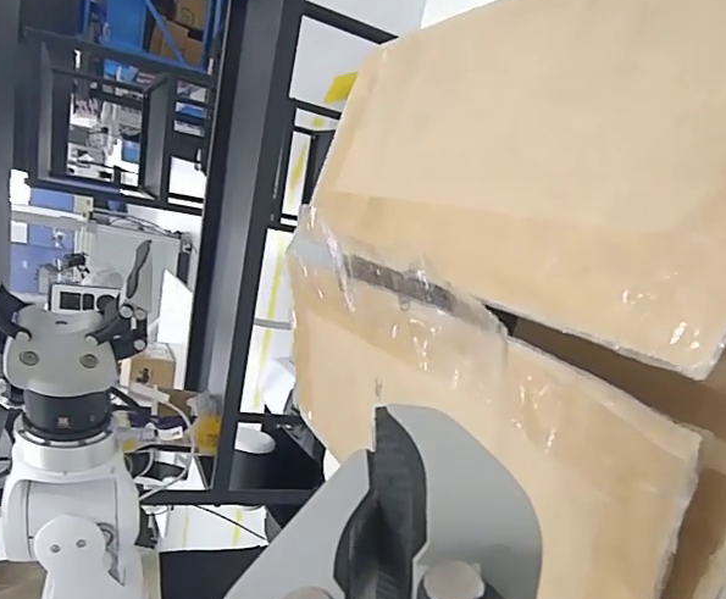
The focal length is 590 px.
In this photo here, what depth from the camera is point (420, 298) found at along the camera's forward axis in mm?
266

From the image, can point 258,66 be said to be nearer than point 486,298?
No

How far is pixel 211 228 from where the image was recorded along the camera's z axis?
1.06m

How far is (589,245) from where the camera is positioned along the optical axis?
7.16 inches

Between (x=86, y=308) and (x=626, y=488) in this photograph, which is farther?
(x=86, y=308)

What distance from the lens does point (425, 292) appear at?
26.4 centimetres

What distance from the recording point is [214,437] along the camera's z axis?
888 millimetres

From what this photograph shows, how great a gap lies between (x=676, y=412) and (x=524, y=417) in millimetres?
49

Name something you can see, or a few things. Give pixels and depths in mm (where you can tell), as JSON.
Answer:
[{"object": "brown cardboard box", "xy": [613, 181], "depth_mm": 183}, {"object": "clear packing tape", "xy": [416, 284]}]

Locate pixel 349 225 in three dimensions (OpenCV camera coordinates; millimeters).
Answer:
(-9, -40, 354)

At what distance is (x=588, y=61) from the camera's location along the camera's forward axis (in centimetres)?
20.7

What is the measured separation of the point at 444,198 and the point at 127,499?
14.76 inches

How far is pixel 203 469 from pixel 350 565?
0.88 m

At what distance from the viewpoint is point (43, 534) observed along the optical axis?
0.45 m

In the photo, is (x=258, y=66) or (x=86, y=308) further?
(x=258, y=66)

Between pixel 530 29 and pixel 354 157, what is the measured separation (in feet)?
0.48

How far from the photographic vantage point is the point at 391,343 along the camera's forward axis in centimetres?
29.1

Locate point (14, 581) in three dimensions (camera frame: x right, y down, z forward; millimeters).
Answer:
(-509, 405, 817)
